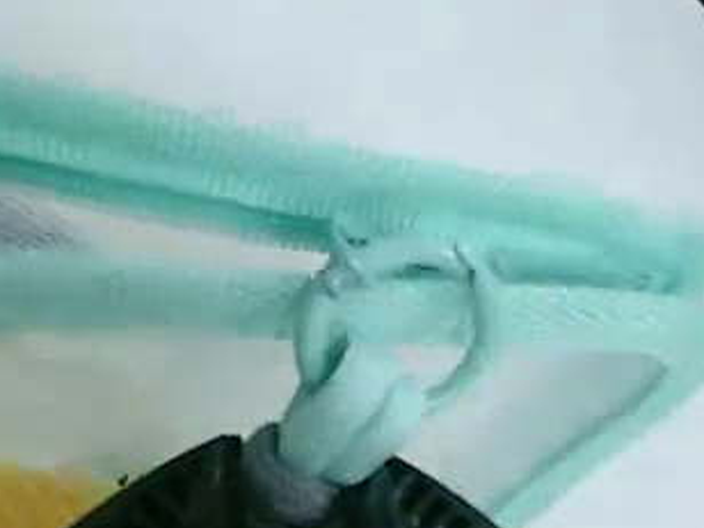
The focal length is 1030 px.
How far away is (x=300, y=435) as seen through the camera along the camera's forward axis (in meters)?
0.13

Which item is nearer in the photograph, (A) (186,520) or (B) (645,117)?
(A) (186,520)

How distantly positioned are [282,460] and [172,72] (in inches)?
10.89

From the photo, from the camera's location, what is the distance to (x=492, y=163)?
413 millimetres

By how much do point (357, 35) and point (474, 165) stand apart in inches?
2.82

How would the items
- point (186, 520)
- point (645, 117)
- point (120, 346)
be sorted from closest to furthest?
point (186, 520) < point (120, 346) < point (645, 117)

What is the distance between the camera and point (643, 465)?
1.211 ft

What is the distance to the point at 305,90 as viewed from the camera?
0.40 m

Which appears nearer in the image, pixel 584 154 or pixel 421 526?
pixel 421 526

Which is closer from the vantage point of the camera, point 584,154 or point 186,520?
point 186,520

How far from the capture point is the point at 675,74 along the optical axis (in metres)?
0.47

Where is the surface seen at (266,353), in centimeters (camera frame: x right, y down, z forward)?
(-2.8, 3.0, 33.9)

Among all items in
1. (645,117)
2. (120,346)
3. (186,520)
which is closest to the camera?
(186,520)

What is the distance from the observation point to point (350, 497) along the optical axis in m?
0.13

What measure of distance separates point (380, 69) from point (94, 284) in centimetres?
30.3

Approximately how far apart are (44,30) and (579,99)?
0.722ft

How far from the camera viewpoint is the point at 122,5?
1.276 feet

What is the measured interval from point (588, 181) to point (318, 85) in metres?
0.12

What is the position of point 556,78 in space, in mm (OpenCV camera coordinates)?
(87, -79, 446)

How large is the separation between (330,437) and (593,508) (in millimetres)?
254

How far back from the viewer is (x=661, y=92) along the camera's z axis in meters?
0.46

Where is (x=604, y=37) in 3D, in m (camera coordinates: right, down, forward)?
(0.112, -0.101, 0.467)

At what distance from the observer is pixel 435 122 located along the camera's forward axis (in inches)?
16.27
